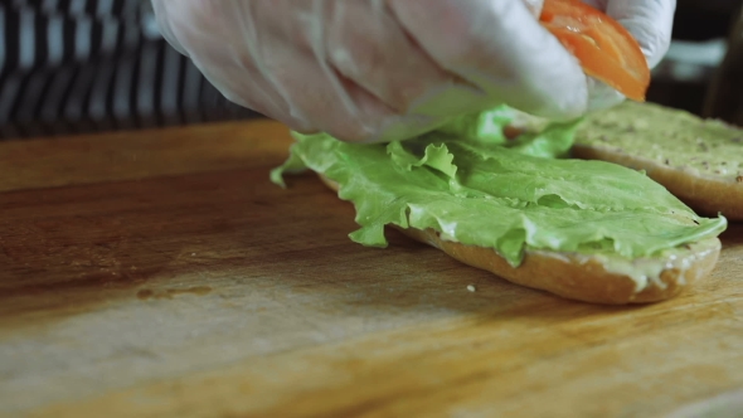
Question: camera to the bread crust at (581, 270) distance pls
Answer: 38 cm.

Question: Camera-to-green lettuce leaf range?
Answer: 44 cm.

Question: For this image, determine the depth of the spot at pixel (112, 253).
Answer: 43 cm.

Question: So how far away from us is the spot at pixel (636, 82) in this picture?
Answer: 43 cm.

Question: Estimate depth: the spot at pixel (684, 291).
Answer: 40 cm.

Question: distance from camera to the spot at pixel (412, 272)?
Answer: 42 cm.

